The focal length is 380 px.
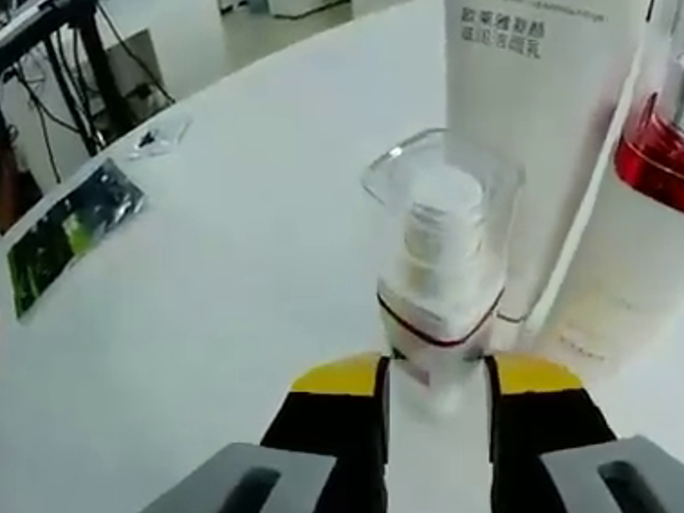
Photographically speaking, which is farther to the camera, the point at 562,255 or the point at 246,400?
the point at 246,400

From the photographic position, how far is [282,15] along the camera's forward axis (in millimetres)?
3135

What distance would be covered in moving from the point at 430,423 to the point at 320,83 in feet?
1.113

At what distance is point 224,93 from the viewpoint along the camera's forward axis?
0.395m

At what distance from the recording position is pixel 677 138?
0.174 feet

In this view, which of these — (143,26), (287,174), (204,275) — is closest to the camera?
(204,275)

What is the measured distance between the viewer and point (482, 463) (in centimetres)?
13.5

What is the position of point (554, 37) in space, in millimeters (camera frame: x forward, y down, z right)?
(62, -46, 44)

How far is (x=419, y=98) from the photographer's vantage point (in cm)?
32.4

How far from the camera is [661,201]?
5.9cm

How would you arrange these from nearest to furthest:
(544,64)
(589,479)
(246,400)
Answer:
(589,479) < (544,64) < (246,400)

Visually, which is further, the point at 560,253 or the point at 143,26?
the point at 143,26

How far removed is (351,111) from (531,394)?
29.7cm

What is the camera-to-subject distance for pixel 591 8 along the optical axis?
0.053 metres

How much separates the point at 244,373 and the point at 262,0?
4.125 m

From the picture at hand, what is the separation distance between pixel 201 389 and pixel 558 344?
16.4 cm

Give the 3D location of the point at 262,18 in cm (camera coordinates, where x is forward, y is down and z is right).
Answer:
(322.8, -226.6, -92.2)

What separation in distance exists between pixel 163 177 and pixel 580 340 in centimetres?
31.8

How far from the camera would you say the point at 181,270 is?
0.758 feet

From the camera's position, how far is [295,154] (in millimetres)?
292

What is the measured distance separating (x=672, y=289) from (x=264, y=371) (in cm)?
17.0

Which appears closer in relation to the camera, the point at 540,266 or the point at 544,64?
the point at 544,64

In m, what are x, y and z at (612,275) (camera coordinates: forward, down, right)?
(0.081, 0.008, 0.068)
